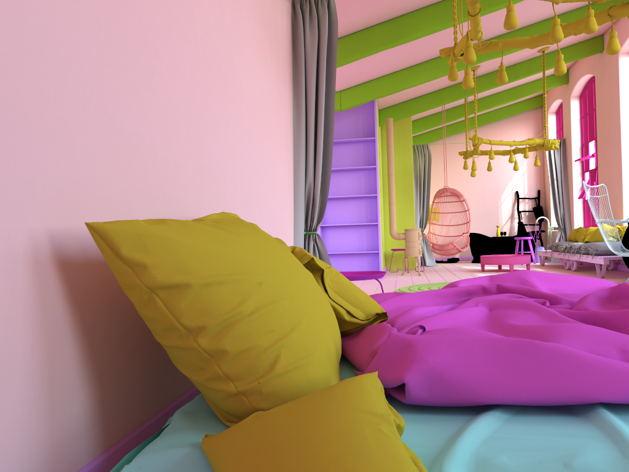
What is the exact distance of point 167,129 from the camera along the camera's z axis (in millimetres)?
2058

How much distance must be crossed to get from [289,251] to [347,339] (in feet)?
1.84

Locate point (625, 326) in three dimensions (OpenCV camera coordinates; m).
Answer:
(0.99, 0.27, 1.73)

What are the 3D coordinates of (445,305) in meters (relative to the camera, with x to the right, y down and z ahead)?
(0.59, 0.28, 2.47)

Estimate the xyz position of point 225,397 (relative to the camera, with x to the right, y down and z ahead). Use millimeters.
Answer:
(-224, 389, 1368)

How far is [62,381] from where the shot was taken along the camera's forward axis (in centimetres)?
138

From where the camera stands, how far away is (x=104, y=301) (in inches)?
62.3

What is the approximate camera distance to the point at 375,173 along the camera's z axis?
9.24 metres

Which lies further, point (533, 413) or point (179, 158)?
point (179, 158)

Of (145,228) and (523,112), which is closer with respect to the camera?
(145,228)

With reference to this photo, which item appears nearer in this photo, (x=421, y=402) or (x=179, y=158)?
(x=421, y=402)

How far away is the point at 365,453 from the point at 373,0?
5.40 metres

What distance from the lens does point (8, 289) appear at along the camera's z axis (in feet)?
3.94

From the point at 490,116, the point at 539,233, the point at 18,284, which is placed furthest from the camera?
the point at 490,116

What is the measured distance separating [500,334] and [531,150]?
8685 mm

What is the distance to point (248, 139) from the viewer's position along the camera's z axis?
10.4 feet

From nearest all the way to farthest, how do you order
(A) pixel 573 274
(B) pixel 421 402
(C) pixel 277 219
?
(B) pixel 421 402
(C) pixel 277 219
(A) pixel 573 274

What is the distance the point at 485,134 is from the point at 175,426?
1377 cm

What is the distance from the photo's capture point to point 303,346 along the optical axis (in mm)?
1428

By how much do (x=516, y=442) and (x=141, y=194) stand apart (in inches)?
53.1

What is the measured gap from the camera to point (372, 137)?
29.5 feet

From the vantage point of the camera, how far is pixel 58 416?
1.36 m

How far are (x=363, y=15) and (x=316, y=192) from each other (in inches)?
96.6
